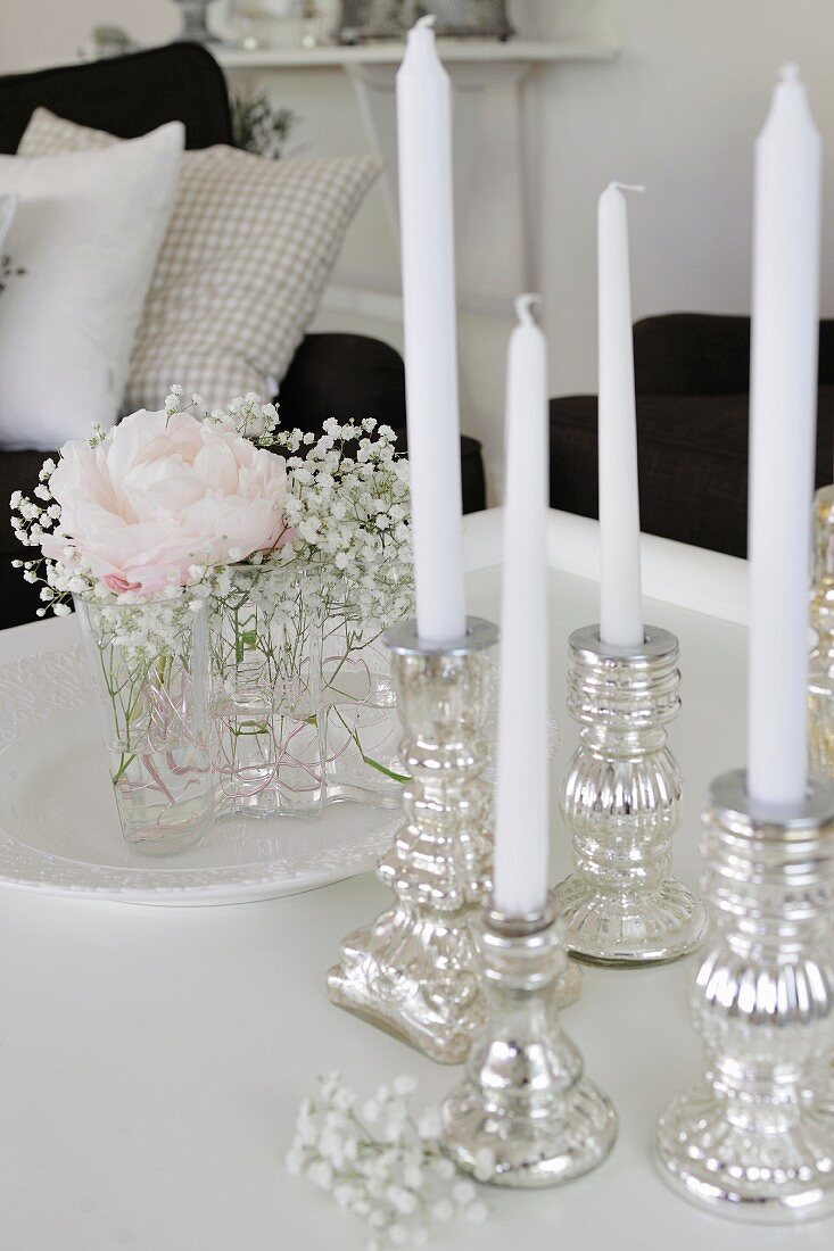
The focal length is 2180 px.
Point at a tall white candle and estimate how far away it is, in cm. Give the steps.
Pixel: (783, 437)
Opposite edges: (773, 802), (793, 66)
Apparent span = √((793 − 773)² + (802 − 66)²) = 736 px
Real span ≈ 23.1 cm
Distance = focal length × real span ÷ apparent span = 2180 × 23.1 ÷ 736 = 68.4 cm
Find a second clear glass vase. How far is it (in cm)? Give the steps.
Pixel: (153, 715)
Opposite edges: (138, 605), (171, 853)
Apparent span = √((171 − 138)² + (853 − 605)²) = 250 px
Real span ≈ 11.3 cm
Distance = focal length × real span ÷ apparent span = 2180 × 11.3 ÷ 250 = 98.5 cm
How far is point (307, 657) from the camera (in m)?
1.04
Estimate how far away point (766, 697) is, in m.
0.71
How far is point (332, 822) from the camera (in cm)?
104.4
